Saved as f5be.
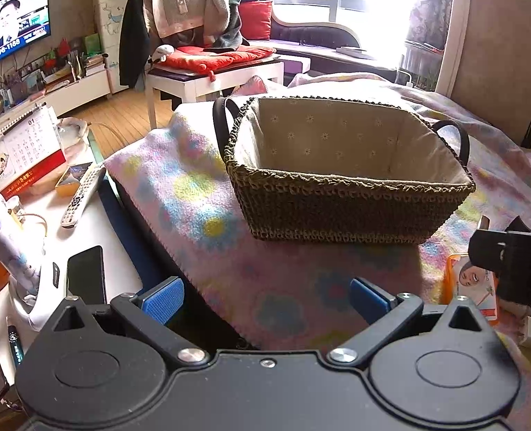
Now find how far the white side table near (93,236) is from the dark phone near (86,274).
around 9.3 cm
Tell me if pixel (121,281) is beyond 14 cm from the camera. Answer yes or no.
yes
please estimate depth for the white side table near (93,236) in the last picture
around 39.0 cm
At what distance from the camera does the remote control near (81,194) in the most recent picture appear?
around 43.1 cm
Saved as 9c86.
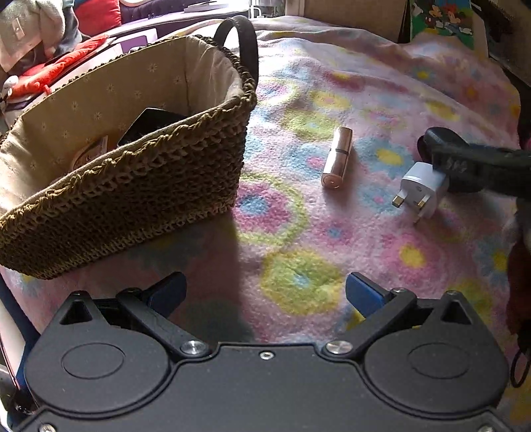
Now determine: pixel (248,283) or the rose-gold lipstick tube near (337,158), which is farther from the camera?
the rose-gold lipstick tube near (337,158)
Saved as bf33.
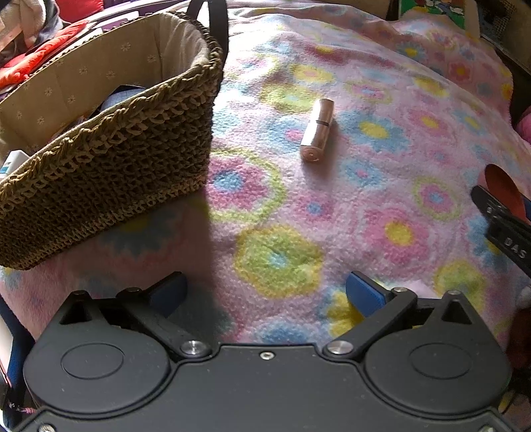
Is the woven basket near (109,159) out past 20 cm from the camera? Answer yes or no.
no
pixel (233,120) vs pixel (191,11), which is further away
pixel (233,120)
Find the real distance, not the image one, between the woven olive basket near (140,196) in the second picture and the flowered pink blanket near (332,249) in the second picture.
around 13.1 cm
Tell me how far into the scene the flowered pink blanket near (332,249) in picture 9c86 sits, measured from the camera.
around 17.3 cm
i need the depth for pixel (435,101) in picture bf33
around 24.7 cm
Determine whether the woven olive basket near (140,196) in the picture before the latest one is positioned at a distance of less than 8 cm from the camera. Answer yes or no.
no
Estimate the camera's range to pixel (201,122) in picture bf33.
around 12.1 cm
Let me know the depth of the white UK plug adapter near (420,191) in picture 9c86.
around 16.9 cm
